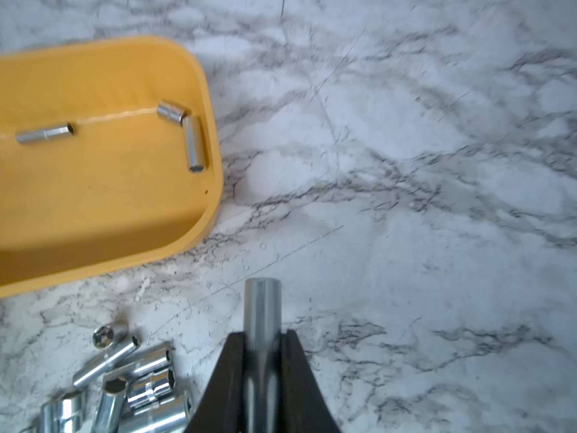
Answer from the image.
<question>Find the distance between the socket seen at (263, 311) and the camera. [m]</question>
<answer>0.082 m</answer>
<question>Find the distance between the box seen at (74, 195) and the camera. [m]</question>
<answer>0.199 m</answer>
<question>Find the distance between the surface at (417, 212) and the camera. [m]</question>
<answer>0.251 m</answer>
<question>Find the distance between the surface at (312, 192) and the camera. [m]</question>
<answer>0.235 m</answer>
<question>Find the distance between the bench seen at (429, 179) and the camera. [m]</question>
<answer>0.263 m</answer>
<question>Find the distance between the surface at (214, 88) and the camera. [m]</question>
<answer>0.249 m</answer>
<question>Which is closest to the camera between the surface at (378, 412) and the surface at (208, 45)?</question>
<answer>the surface at (378, 412)</answer>
